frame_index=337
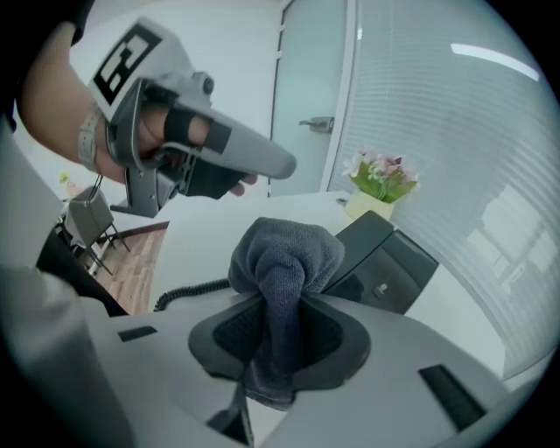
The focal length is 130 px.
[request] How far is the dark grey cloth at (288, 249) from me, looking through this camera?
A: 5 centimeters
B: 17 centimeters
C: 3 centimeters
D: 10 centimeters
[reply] D
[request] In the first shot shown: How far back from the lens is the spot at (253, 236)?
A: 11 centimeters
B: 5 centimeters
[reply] A
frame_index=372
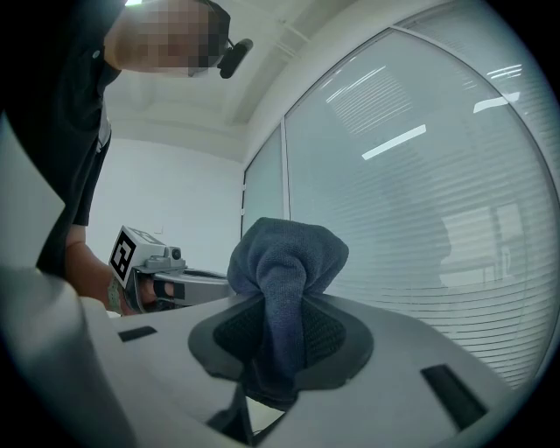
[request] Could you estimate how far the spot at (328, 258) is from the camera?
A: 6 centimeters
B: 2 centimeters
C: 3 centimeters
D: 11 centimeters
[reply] D
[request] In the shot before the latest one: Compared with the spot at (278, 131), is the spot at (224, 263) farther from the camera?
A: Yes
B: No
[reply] B
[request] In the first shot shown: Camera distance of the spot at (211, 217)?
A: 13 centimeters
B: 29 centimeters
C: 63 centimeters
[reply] B
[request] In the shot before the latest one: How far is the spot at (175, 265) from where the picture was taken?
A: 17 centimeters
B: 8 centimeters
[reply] A
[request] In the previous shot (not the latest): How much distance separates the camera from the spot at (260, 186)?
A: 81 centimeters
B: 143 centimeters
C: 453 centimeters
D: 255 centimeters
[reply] B
